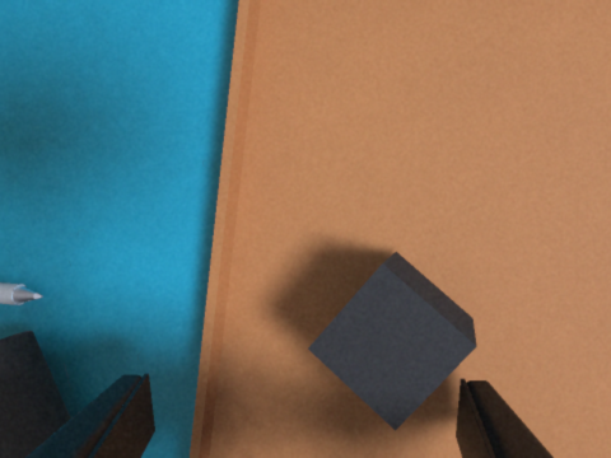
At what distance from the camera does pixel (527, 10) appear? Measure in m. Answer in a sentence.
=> It's roughly 0.129 meters from the lens.
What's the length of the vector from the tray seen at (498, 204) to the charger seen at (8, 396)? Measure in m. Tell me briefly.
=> Around 0.154 meters, point to point.
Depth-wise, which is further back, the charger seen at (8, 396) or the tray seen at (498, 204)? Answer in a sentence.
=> The charger is more distant.
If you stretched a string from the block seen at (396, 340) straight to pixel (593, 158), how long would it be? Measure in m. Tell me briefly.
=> ~0.069 meters
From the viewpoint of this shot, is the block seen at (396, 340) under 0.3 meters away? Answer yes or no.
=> Yes.
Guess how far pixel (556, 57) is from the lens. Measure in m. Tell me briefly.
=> 0.128 meters, roughly.
